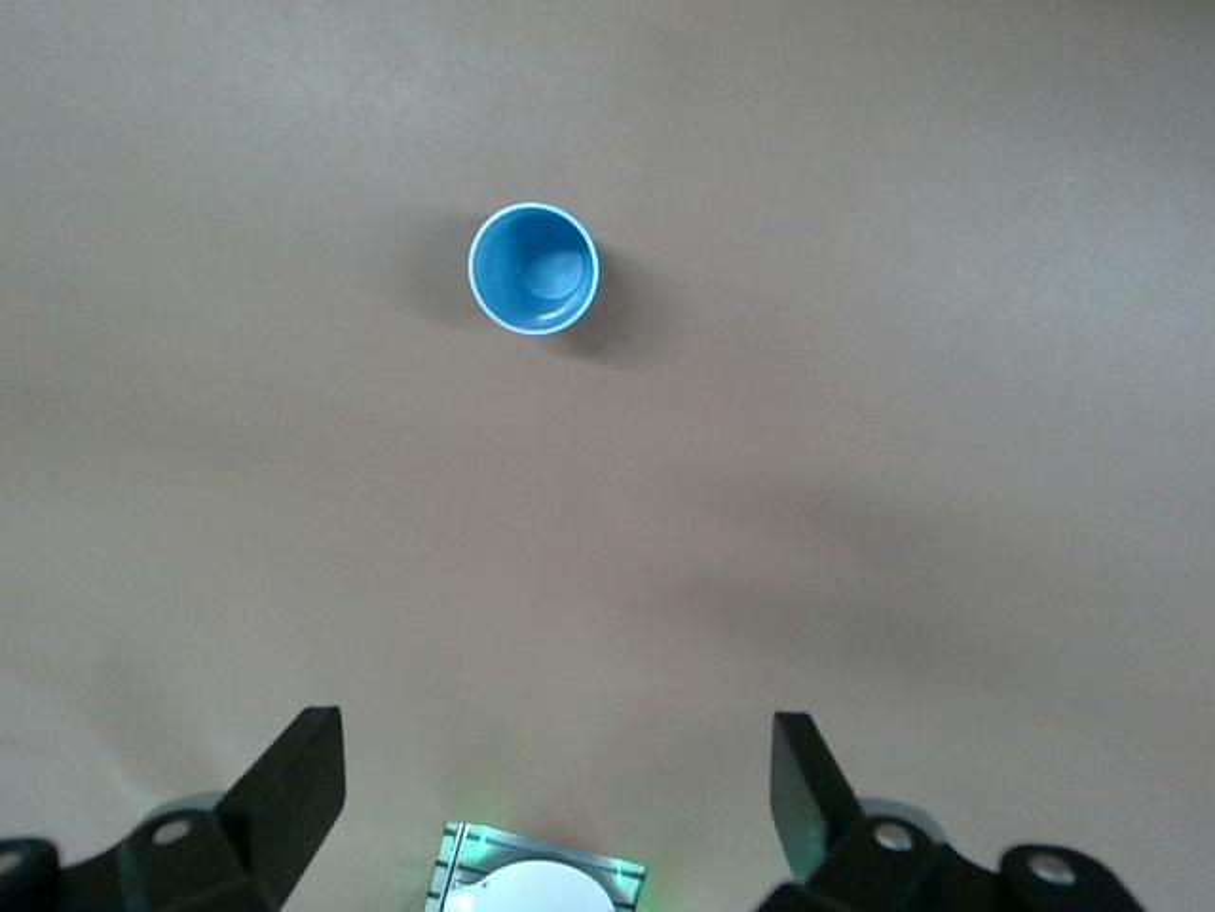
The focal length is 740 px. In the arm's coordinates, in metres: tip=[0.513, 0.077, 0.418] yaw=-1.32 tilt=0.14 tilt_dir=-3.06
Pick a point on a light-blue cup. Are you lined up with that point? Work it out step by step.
Light-blue cup: pixel (534, 261)
Spot straight below the gripper: (605, 399)
Error right in the image ≈ -0.051 m
Error up in the image ≈ 0.104 m
Image right, in the arm's axes = (cos(yaw), sin(yaw)) = (cos(-1.32), sin(-1.32)) = (0.248, -0.969)
Image up, in the arm's axes = (-sin(yaw), cos(yaw)) = (0.969, 0.248)
Move = error right × image right + error up × image up = -0.051 × (0.248, -0.969) + 0.104 × (0.969, 0.248) = (0.088, 0.075) m
Goal = tip + move = (0.513, 0.077) + (0.088, 0.075) = (0.601, 0.152) m
Length of the move = √(0.088² + 0.075²) = 0.116 m
Lined up (within 0.02 m)? 0.116 ≥ 0.02, so no
